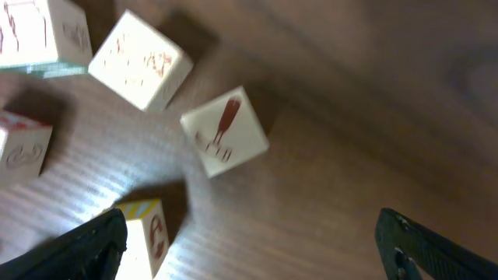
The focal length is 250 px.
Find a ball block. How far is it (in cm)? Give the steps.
Pixel: (141, 64)
Edges: (120, 94), (162, 35)
Apparent span = √((162 − 120)² + (94 − 35)²) = 72 px
True span ≈ 3.1 cm
Distance from the camera = focal length × true span / apparent span = 250 × 3.1 / 72 = 10.8 cm
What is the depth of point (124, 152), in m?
0.139
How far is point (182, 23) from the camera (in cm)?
13.4
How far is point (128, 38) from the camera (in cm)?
10.7
